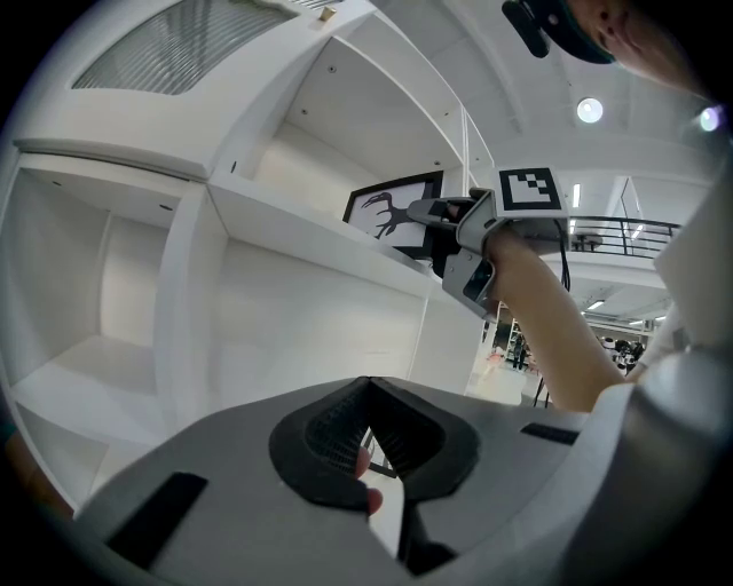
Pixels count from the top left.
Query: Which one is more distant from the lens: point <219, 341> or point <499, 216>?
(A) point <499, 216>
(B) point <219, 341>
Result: (B) point <219, 341>
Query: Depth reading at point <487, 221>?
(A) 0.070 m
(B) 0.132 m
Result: (B) 0.132 m
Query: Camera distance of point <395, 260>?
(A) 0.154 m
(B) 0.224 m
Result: (B) 0.224 m
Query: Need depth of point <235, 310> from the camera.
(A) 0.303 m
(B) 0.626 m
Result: (A) 0.303 m
